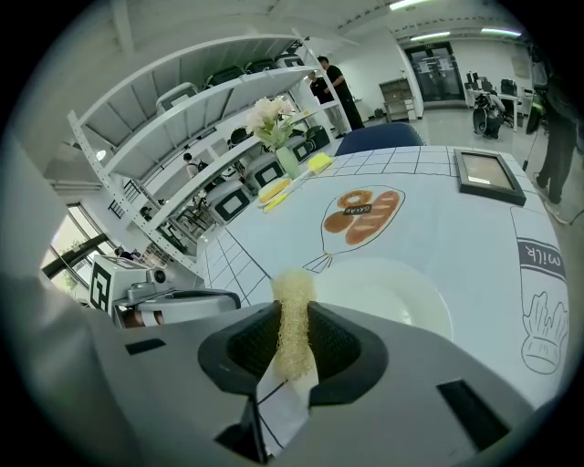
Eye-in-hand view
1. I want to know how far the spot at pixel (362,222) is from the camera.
~19.5 centimeters
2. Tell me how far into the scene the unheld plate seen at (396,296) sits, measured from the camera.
~10.6 centimeters
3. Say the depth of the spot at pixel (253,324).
~6.9 centimeters
